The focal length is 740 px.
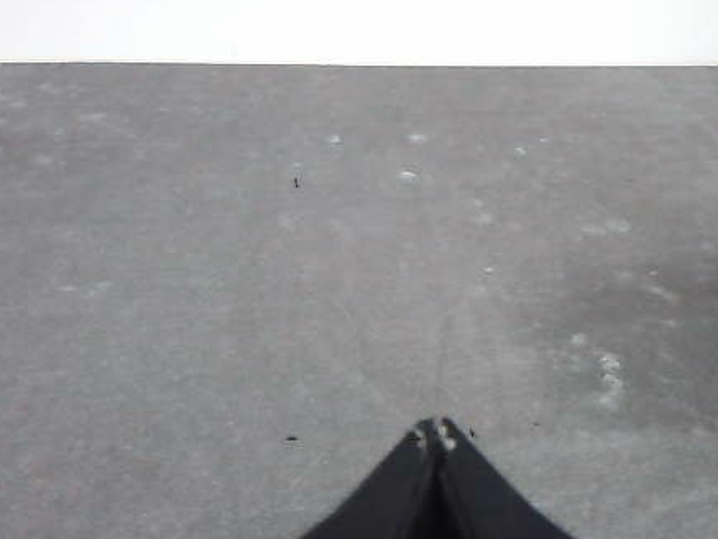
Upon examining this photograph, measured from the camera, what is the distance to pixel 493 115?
0.65 metres

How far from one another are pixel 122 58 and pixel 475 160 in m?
0.40

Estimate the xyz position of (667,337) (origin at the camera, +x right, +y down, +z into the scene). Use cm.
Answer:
(15.5, 3.4, 36.1)

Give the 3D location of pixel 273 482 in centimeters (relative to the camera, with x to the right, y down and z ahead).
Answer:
(-3.2, 8.1, 28.7)

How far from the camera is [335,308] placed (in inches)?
15.33

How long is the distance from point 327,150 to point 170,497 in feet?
1.15

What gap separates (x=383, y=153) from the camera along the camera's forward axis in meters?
0.57

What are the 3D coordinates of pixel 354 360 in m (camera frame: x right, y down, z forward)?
(-0.002, 0.043, 0.350)

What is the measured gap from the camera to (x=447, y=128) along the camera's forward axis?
2.045 ft

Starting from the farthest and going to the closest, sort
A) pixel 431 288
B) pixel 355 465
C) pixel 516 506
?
pixel 431 288 → pixel 355 465 → pixel 516 506

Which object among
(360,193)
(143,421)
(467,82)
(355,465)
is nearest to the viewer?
(355,465)

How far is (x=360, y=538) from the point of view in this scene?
0.09 meters

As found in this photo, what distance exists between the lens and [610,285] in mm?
406

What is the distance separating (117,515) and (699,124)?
1.861 feet

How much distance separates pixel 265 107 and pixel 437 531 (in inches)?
23.14

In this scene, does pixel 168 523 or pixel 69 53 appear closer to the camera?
pixel 168 523

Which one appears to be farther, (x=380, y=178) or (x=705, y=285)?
(x=380, y=178)

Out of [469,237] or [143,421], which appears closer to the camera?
[143,421]

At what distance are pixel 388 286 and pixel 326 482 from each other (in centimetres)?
14.3

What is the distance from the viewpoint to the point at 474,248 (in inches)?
17.45

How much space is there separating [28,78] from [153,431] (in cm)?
52.5

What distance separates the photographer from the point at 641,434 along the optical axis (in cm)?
29.9

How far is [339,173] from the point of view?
21.35 inches
